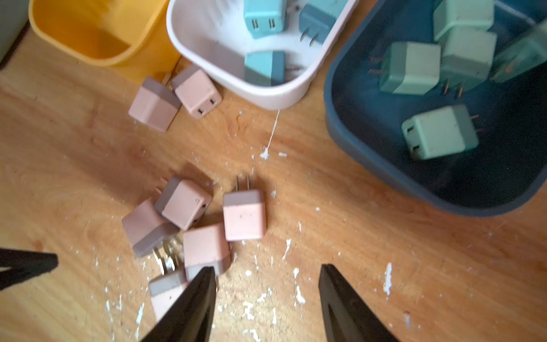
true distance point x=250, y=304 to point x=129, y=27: 14.7 inches.
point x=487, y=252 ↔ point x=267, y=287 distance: 8.6 inches.
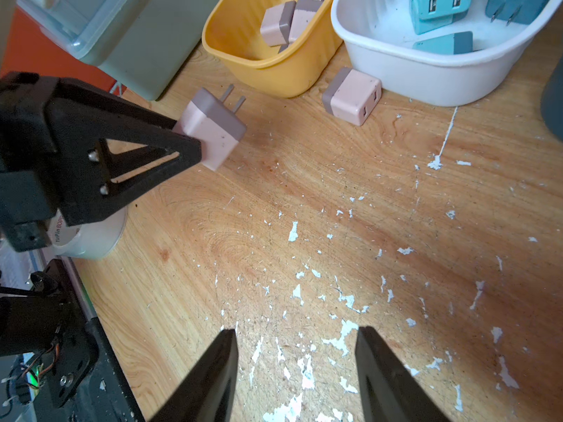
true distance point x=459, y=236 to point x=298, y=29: 10.5 inches.
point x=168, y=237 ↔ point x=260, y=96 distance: 8.3 inches.
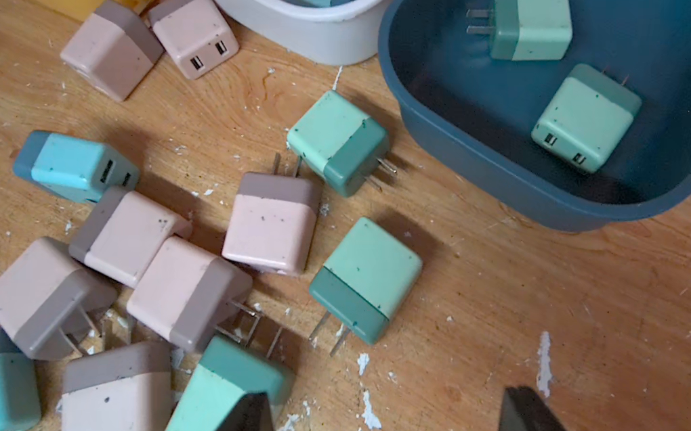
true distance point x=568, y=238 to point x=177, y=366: 8.6 inches.
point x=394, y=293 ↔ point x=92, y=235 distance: 6.4 inches.
